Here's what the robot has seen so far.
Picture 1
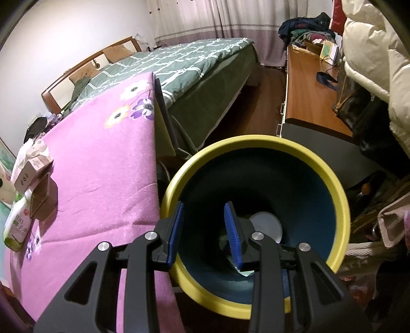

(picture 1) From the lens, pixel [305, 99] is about 46cm away.
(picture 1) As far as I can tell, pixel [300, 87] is 52cm from the camera.
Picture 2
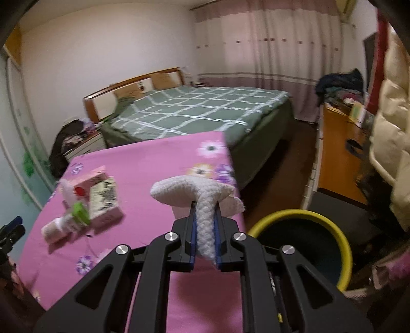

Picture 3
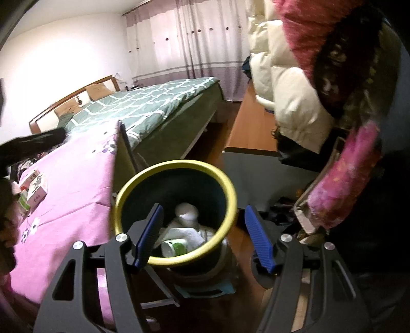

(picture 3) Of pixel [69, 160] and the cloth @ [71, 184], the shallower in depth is the cloth @ [71, 184].
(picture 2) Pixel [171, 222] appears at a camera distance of 25cm.
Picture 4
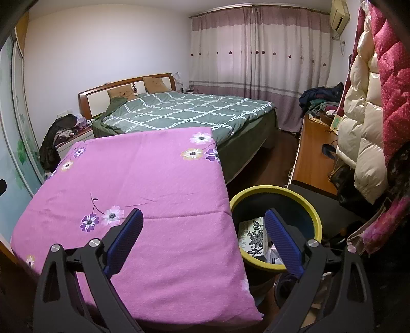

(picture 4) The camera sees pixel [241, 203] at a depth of 37cm.
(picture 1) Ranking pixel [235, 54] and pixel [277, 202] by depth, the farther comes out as pixel [235, 54].
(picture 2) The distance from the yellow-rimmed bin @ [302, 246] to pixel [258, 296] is 36cm.
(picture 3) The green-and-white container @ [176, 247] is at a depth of 31cm.
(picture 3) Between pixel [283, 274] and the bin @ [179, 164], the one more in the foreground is pixel [283, 274].
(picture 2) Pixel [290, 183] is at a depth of 129cm.
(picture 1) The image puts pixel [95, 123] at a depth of 26cm.
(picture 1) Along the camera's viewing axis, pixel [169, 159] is 66cm out.
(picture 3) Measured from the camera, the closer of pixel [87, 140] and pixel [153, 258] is pixel [153, 258].
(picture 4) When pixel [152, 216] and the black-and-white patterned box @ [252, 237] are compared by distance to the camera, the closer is pixel [152, 216].
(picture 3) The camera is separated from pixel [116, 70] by 240cm.
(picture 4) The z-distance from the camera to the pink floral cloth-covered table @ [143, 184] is 33cm.
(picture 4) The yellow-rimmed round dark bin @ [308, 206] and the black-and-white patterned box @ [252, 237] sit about 16cm from each other.
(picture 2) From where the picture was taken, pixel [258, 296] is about 4cm away.
